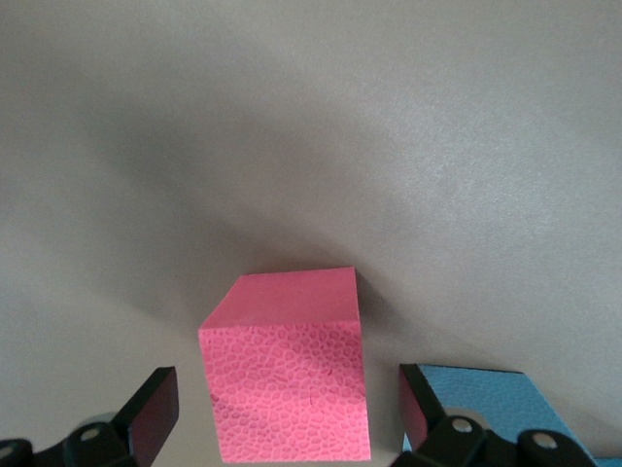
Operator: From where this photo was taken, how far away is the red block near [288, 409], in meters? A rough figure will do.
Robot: 0.14
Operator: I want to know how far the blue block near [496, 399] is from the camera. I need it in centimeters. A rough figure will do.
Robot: 18
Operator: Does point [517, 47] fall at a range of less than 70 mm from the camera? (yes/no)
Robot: No
